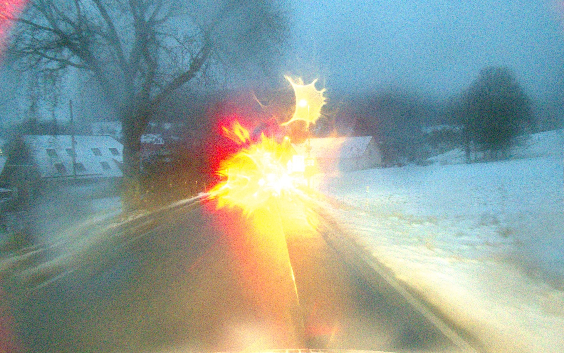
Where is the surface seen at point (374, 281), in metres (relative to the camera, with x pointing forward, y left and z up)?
(6.64, -1.23, -1.44)

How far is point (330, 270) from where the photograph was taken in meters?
7.11

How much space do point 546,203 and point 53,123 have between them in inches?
847

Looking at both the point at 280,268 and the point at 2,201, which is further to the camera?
the point at 2,201

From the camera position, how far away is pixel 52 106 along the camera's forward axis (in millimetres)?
21036

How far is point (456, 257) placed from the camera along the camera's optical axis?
8.09 m

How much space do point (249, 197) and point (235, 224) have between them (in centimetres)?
1605

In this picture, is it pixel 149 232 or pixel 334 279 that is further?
pixel 149 232

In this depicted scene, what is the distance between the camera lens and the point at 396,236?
35.3ft

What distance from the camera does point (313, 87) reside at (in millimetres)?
49469

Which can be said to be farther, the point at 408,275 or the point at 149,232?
the point at 149,232

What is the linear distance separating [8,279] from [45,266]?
1.08 metres

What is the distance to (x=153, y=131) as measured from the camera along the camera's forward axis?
24185 mm

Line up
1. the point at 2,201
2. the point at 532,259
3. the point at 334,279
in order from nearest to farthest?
the point at 334,279 < the point at 532,259 < the point at 2,201

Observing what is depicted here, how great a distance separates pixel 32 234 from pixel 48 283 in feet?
28.9

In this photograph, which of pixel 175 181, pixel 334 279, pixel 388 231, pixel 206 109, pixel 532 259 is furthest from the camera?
pixel 206 109

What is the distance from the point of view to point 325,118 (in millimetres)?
49937

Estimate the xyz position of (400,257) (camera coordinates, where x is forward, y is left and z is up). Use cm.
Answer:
(783, -188, -131)

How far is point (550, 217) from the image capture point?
1431cm

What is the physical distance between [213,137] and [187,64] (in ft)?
145

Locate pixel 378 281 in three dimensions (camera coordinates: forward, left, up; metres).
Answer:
(6.52, -1.26, -1.41)

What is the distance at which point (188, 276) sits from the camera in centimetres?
676

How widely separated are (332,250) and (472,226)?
20.3 feet
